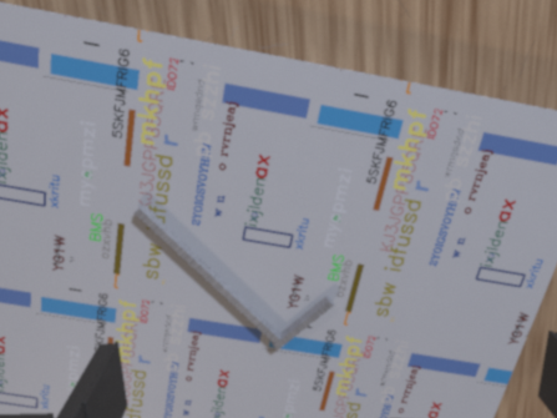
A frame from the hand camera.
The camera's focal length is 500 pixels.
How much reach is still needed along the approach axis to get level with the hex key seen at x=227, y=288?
63 millimeters.

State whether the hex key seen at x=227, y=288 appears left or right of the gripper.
Left.

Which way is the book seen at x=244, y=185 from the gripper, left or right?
Left.

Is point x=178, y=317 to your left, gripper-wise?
Yes.

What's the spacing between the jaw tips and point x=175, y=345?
90 millimeters.

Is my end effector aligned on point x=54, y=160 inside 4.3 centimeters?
No.

